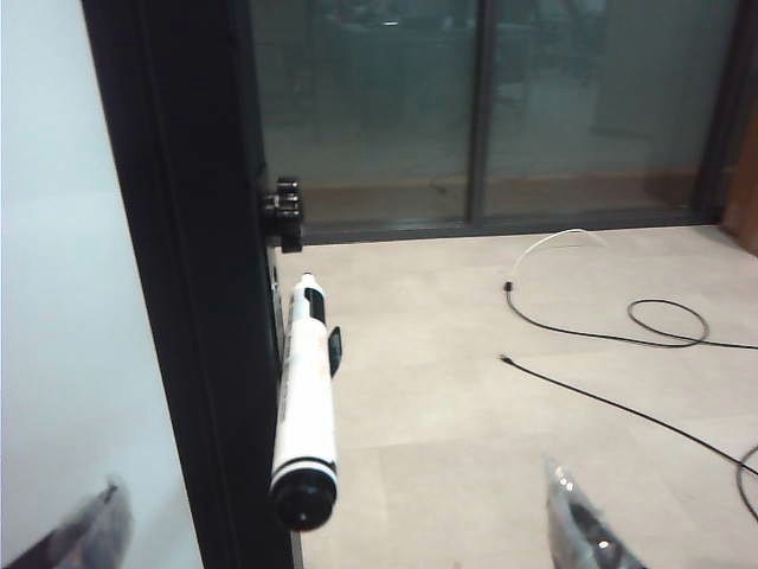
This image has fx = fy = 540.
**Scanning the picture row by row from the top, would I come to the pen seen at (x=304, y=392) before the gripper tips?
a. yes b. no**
a

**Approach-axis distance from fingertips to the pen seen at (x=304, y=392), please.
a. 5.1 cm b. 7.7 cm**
a

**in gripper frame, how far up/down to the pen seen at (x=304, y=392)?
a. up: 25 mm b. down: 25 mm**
b

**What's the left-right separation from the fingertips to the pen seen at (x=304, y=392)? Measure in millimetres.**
Left: 15 mm.

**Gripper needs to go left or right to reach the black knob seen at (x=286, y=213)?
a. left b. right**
a

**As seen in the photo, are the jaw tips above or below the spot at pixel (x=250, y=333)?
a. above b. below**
b

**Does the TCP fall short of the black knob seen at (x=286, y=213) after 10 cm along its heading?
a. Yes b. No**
b

